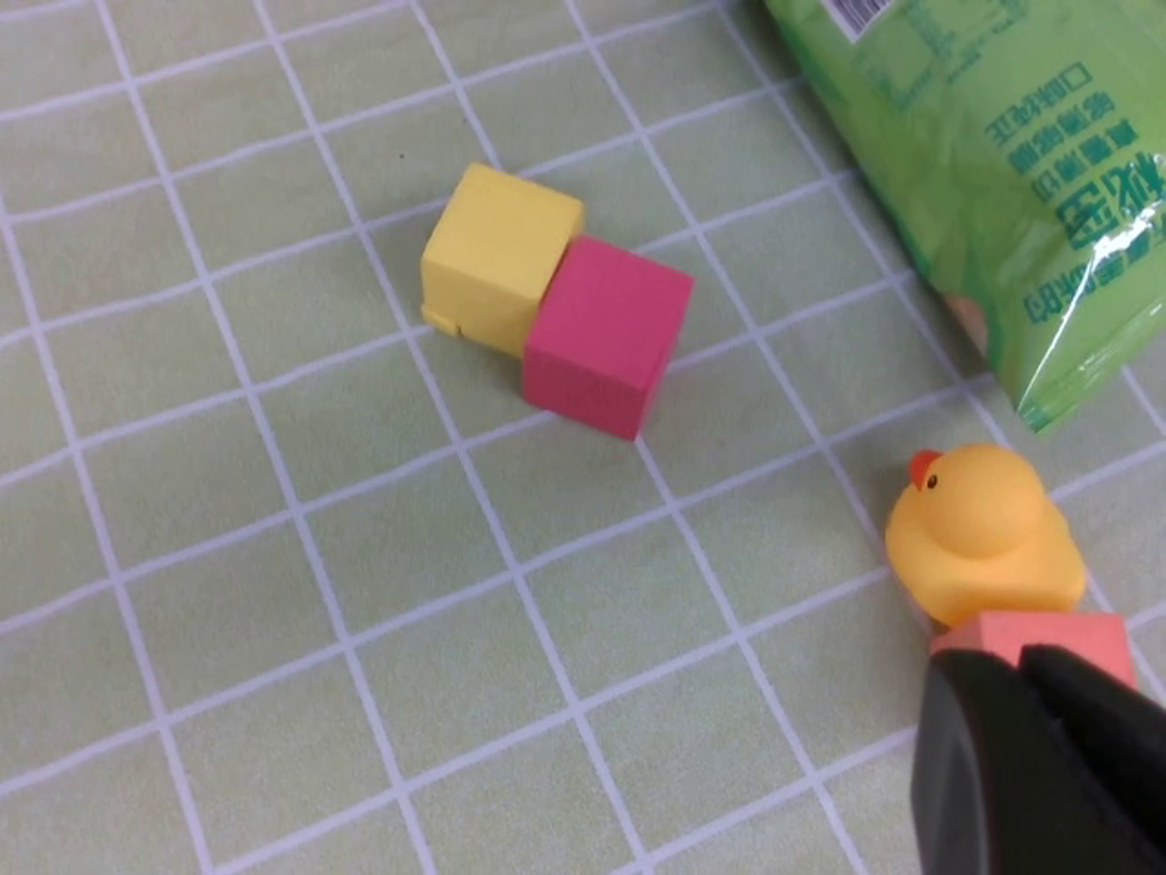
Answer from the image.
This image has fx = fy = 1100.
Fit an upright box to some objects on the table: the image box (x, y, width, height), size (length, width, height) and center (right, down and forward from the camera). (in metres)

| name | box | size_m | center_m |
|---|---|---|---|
| yellow rubber duck | [885, 445, 203, 182] | [0.050, 0.036, 0.045] | [0.106, 0.031, 0.294] |
| yellow block | [421, 162, 164, 195] | [0.038, 0.036, 0.038] | [-0.023, -0.049, 0.327] |

